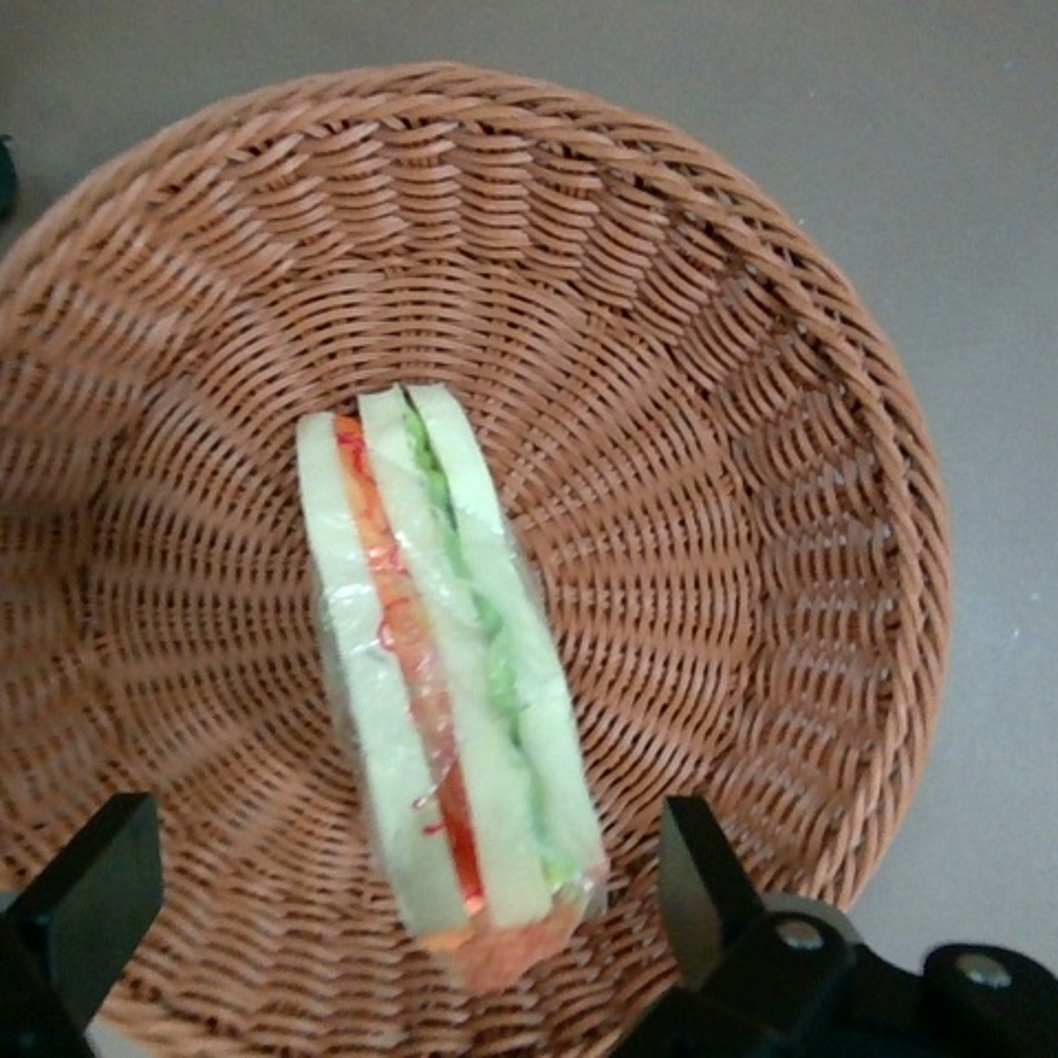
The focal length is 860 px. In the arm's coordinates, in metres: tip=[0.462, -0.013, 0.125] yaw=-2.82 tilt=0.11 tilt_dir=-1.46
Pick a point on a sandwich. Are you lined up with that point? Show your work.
Sandwich: at (441, 682)
Going straight down, the gripper lands at: (419, 791)
Offset right in the image ≈ 0.005 m
Offset up in the image ≈ 0.019 m
Image right, in the arm's axes = (cos(yaw), sin(yaw)) = (cos(-2.82), sin(-2.82)) = (-0.949, -0.316)
Image up, in the arm's axes = (-sin(yaw), cos(yaw)) = (0.316, -0.949)
Move = offset right · image right + offset up · image up = 0.005 · (-0.949, -0.316) + 0.019 · (0.316, -0.949) = (0.001, -0.020) m
Target = tip + move = (0.462, -0.013) + (0.001, -0.020) = (0.463, -0.033) m
Length of the move = √(0.001² + (-0.020)²) = 0.02002 m
Lined up (within 0.02 m)? 0.02002 ≥ 0.02, so no
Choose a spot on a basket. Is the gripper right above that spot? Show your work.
Basket: at (763, 444)
Going straight down, the gripper lands at: (419, 791)
Offset right in the image ≈ 0.103 m
Offset up in the image ≈ 0.074 m
Image right, in the arm's axes = (cos(yaw), sin(yaw)) = (cos(-2.82), sin(-2.82)) = (-0.949, -0.316)
Image up, in the arm's axes = (-sin(yaw), cos(yaw)) = (0.316, -0.949)
Move = offset right · image right + offset up · image up = 0.103 · (-0.949, -0.316) + 0.074 · (0.316, -0.949) = (-0.074, -0.103) m
Target = tip + move = (0.462, -0.013) + (-0.074, -0.103) = (0.388, -0.116) m
Length of the move = √((-0.074)² + (-0.103)²) = 0.127 m
Lined up (within 0.02 m)? 0.127 ≥ 0.02, so no
